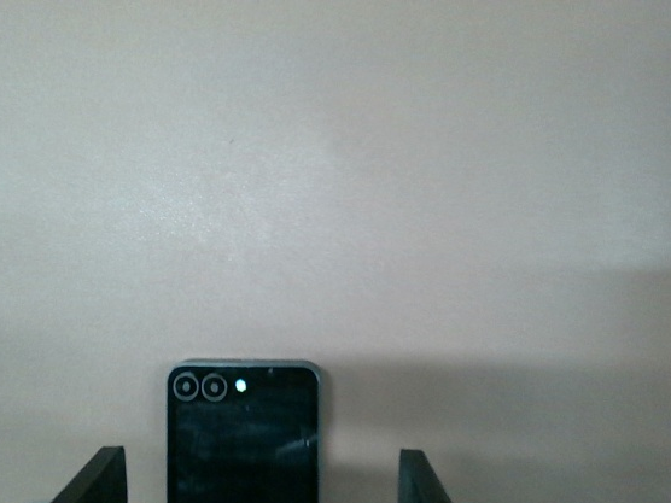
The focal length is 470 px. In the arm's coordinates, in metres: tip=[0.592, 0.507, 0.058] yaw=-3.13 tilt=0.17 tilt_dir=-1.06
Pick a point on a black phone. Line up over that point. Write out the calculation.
Black phone: pixel (243, 454)
Going straight down, the gripper lands at: (282, 425)
Error right in the image ~ -0.018 m
Error up in the image ~ -0.014 m
Image right, in the arm's axes = (cos(yaw), sin(yaw)) = (cos(-3.13), sin(-3.13)) = (-1.000, -0.012)
Image up, in the arm's axes = (-sin(yaw), cos(yaw)) = (0.012, -1.000)
Move = error right * image right + error up * image up = -0.018 * (-1.000, -0.012) + (-0.014) * (0.012, -1.000) = (0.018, 0.014) m
Target = tip + move = (0.592, 0.507) + (0.018, 0.014) = (0.610, 0.521) m
Distance to move = sqrt(0.018**2 + 0.014**2) = 0.023 m
Lined up before the move (within 0.02 m)? 0.023 >= 0.02, so no
